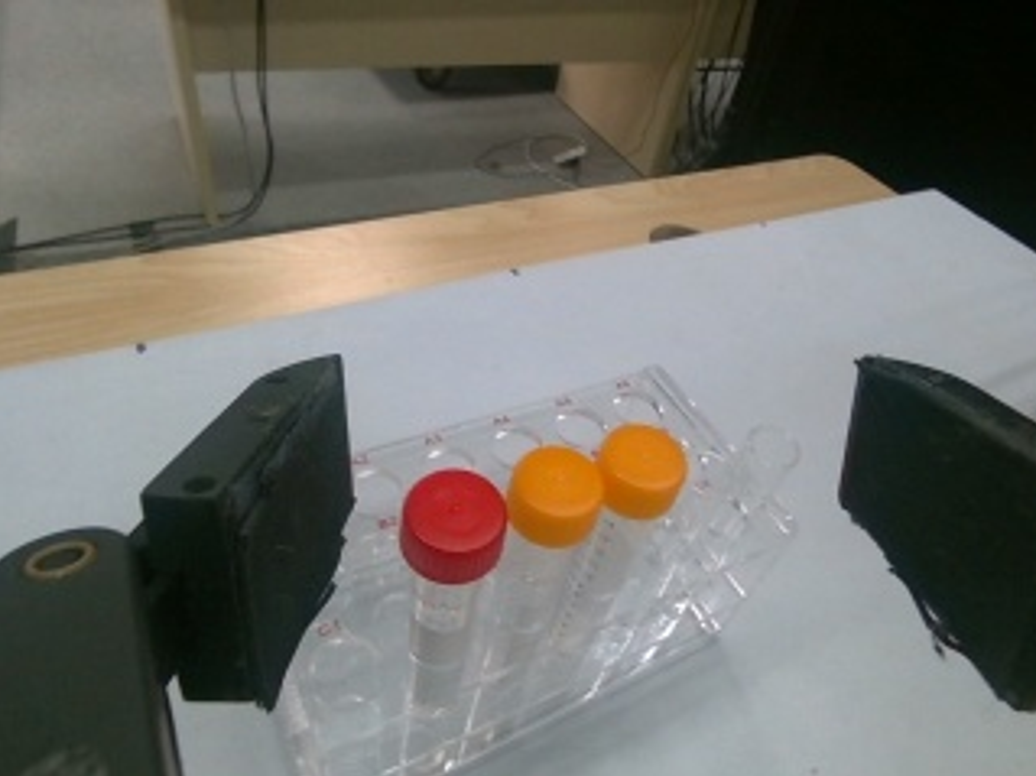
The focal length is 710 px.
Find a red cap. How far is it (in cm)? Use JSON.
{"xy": [453, 508], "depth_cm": 13.6}
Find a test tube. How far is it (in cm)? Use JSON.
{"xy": [644, 462], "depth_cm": 16.1}
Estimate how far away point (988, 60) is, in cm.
100.6
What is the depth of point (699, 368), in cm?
37.7
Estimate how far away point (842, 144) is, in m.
1.267
